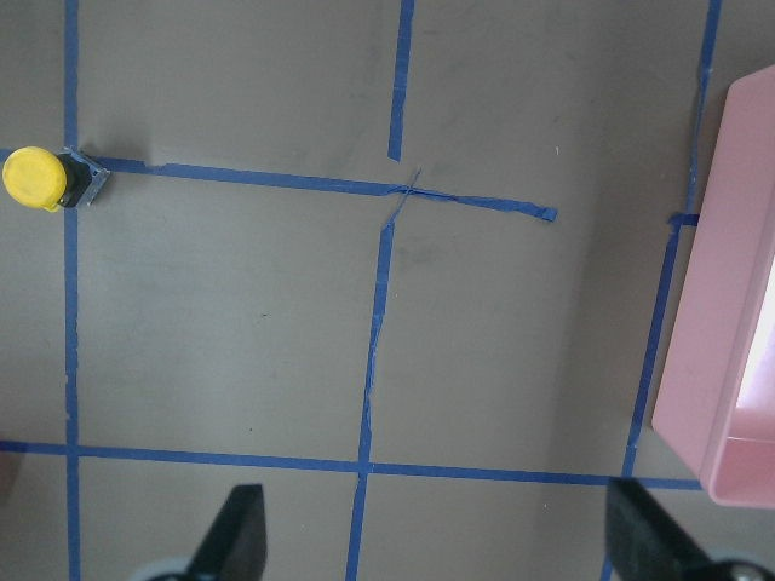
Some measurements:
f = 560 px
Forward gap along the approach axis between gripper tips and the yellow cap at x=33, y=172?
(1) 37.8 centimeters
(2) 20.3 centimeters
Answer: (2) 20.3 centimeters
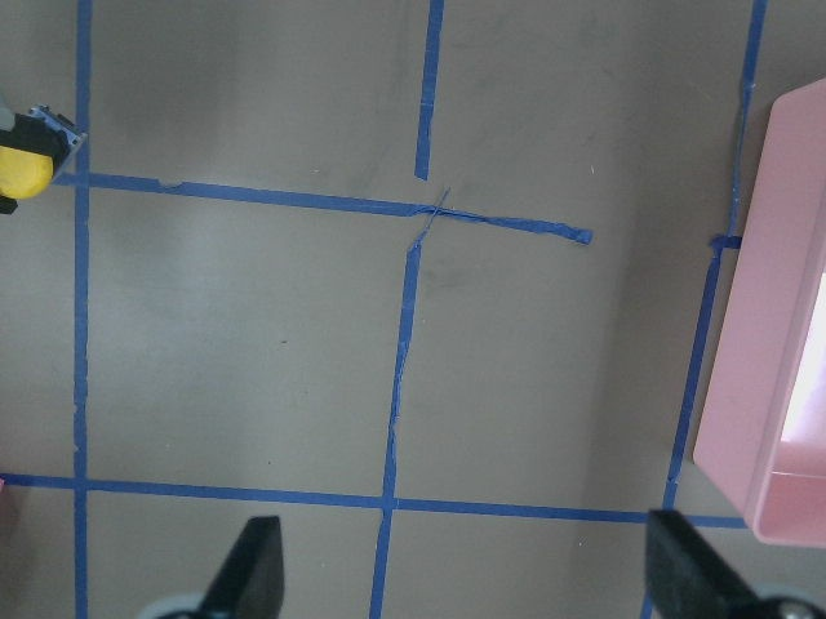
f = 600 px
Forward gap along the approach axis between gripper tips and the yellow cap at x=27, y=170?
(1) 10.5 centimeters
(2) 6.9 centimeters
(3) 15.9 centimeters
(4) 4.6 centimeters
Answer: (3) 15.9 centimeters
